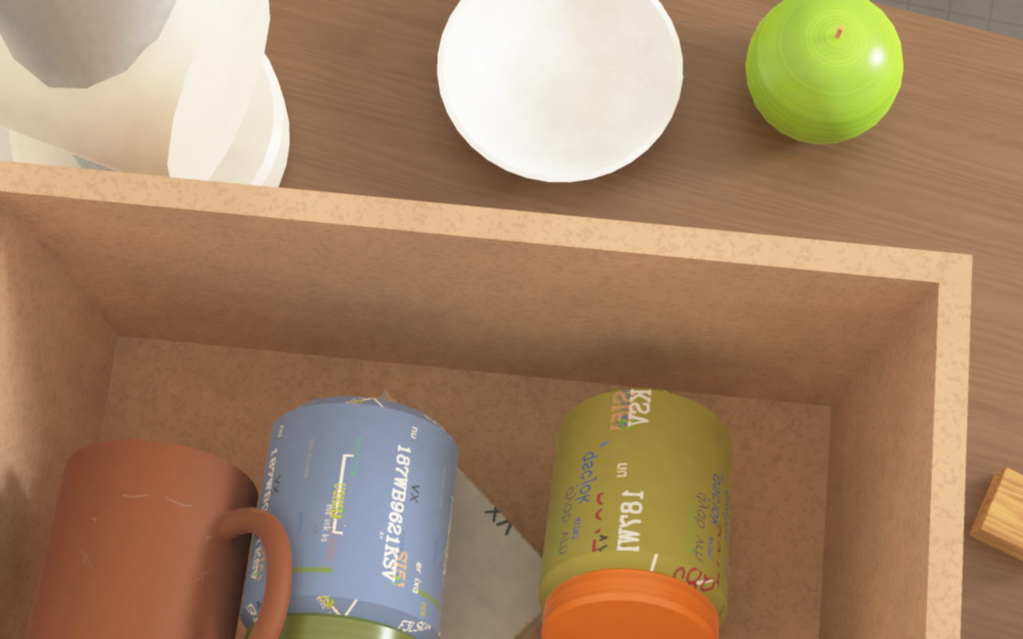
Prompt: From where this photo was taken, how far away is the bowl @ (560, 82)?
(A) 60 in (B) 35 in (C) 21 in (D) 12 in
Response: (B)

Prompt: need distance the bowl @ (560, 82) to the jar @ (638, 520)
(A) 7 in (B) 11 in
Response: (B)

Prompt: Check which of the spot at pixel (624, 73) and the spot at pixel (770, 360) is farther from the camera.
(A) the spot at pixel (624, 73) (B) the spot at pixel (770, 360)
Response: (A)

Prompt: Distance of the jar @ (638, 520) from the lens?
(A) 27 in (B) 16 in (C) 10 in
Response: (A)

